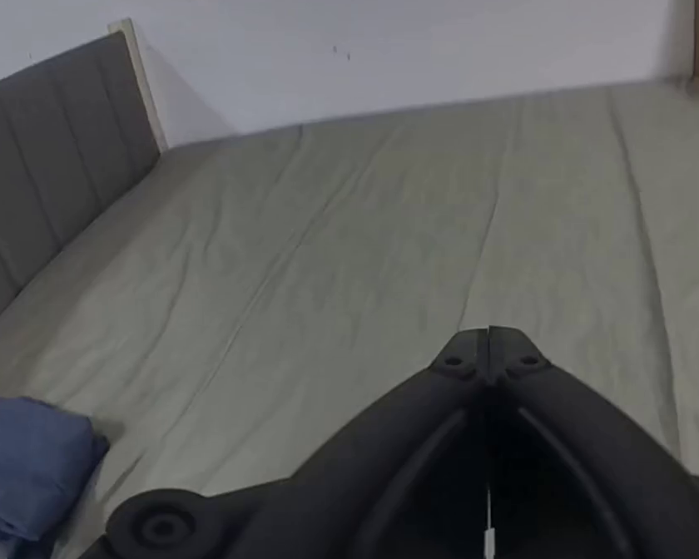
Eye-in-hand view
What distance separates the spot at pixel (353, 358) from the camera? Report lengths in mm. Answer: 516 mm
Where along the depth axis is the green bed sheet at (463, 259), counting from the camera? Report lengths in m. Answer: 0.593 m
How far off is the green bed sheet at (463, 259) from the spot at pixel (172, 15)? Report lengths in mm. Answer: 1027 mm
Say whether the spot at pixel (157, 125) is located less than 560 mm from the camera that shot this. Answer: No
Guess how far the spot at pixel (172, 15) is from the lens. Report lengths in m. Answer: 1.085 m
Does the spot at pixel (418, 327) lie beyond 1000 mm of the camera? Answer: No
